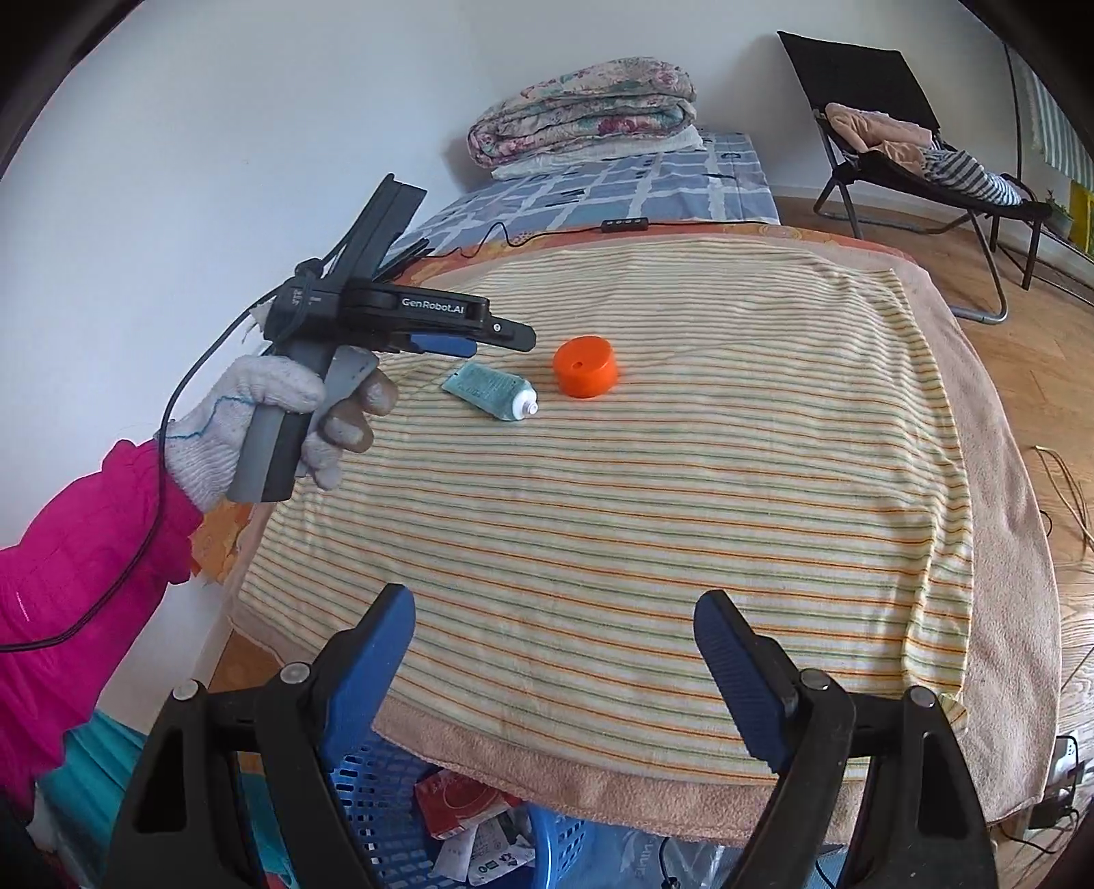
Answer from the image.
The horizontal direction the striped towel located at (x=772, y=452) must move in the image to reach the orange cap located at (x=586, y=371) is left.
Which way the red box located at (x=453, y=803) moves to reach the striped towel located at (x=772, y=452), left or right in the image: right.
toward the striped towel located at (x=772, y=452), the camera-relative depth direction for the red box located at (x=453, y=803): closer
